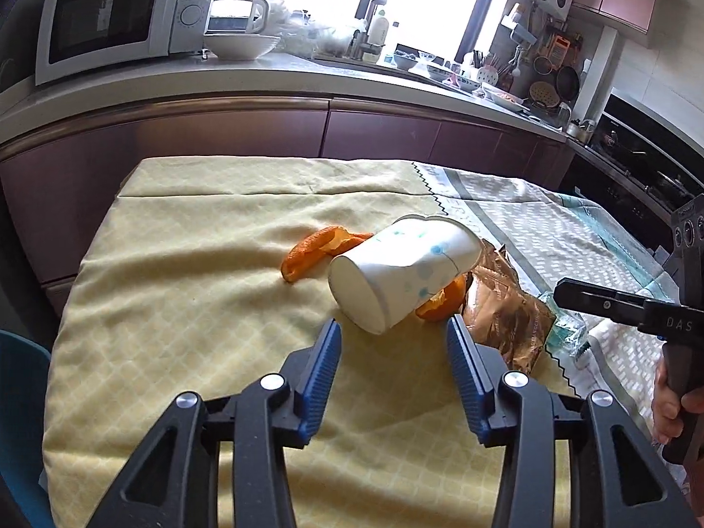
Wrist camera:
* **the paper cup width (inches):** 2.1
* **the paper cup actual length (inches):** 4.0
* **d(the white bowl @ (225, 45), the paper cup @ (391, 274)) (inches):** 24.7
